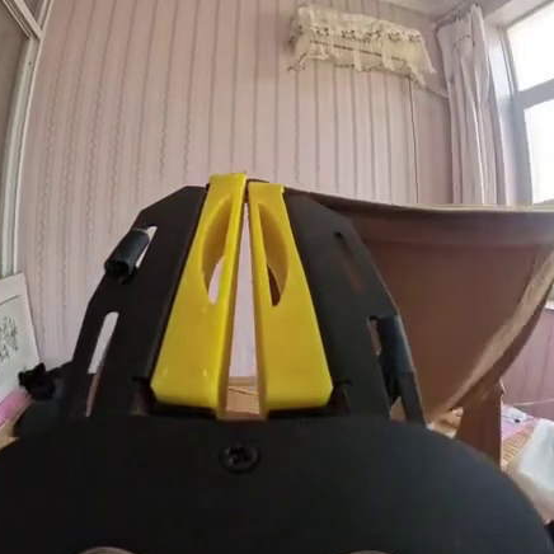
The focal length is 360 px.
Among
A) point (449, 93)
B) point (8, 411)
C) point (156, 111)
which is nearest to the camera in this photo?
point (8, 411)

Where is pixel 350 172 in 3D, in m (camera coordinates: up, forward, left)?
(0.669, 2.254, -0.488)

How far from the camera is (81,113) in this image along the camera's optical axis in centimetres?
169.4

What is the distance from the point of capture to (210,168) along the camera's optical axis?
6.427 feet

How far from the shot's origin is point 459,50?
211.3 centimetres

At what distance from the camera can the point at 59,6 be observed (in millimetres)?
1466

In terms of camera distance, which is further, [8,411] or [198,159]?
[198,159]

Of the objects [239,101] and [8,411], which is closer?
[8,411]

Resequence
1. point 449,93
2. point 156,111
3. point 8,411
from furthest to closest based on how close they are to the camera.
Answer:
1. point 449,93
2. point 156,111
3. point 8,411

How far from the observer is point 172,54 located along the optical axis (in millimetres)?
1760

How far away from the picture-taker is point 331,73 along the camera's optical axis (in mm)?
2077

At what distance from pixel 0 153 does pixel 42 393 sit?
1.277 meters

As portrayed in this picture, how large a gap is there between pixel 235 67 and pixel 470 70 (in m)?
1.741

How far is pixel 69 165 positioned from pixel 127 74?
639mm

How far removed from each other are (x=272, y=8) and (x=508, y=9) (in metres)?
1.750

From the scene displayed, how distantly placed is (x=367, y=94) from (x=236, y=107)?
0.939 m

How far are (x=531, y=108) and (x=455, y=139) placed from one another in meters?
0.660

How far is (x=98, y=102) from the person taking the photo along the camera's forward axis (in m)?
1.706

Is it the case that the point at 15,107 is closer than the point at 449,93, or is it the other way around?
the point at 15,107

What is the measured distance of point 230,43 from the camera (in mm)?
1845

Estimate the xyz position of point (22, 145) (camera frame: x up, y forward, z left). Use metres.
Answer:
(0.654, 1.604, 1.446)

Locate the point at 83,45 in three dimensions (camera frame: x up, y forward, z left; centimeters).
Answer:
(129.0, 158.5, 115.3)

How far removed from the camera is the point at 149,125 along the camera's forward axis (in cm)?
182.5
